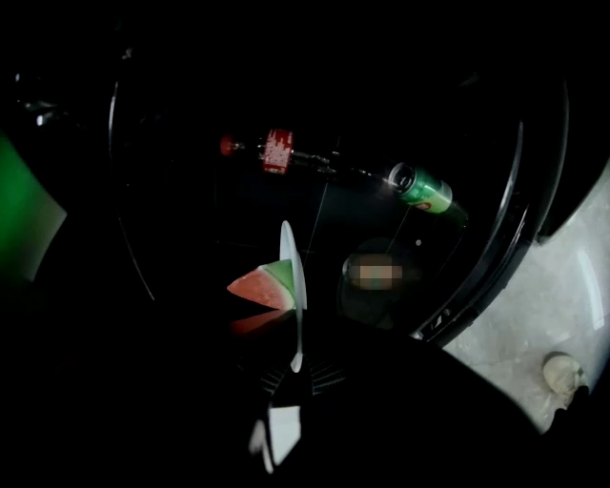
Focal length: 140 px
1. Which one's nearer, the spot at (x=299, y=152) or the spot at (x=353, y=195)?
The spot at (x=299, y=152)
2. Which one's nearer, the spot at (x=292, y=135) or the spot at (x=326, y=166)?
The spot at (x=292, y=135)
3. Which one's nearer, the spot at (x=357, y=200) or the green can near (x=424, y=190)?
The green can near (x=424, y=190)
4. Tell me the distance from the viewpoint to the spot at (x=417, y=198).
17.5 centimeters
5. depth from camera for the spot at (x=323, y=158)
17.1 centimeters
